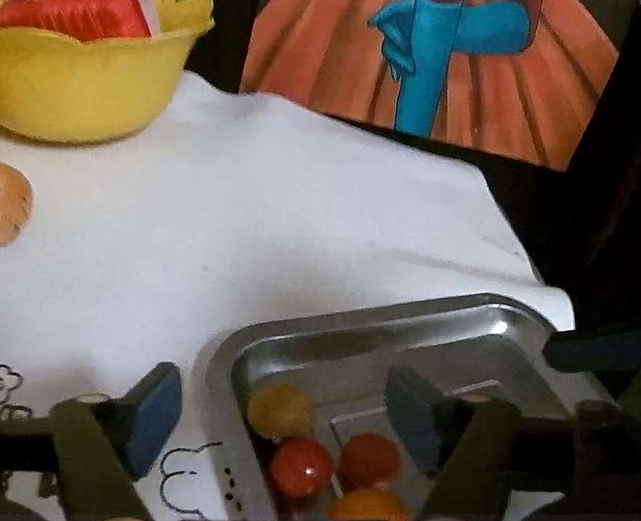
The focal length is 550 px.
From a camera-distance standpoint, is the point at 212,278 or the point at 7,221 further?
the point at 212,278

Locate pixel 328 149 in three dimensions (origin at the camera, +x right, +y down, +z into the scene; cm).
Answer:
(0.7, -9.9, 48.0)

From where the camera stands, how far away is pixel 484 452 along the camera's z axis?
0.278 feet

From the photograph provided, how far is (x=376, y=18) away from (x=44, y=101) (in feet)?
1.74

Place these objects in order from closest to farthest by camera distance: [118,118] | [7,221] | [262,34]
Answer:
[7,221] < [118,118] < [262,34]

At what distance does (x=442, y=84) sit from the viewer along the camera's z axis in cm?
78.5

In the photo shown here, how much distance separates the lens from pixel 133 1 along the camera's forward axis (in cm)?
32.0

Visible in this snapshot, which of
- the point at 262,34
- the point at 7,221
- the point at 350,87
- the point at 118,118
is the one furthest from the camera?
the point at 350,87

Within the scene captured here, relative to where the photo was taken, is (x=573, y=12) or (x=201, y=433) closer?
(x=201, y=433)

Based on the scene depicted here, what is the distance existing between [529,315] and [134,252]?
23.4 centimetres

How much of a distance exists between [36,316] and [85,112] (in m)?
0.16

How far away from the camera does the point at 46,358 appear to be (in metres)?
0.22

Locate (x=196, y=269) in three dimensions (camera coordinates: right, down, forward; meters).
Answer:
(-0.070, 0.005, 0.303)

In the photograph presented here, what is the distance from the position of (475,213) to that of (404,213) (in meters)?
0.08

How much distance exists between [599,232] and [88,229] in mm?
958

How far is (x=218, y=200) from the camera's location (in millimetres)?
366

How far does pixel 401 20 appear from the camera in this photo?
717 mm

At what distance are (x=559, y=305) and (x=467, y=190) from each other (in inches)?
6.76

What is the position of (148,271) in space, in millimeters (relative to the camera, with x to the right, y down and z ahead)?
(-94, 6, 290)

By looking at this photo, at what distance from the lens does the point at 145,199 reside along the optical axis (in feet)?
1.12

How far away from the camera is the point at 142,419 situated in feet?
0.36

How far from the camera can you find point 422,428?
11.5 cm

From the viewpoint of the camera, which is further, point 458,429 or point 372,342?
point 372,342
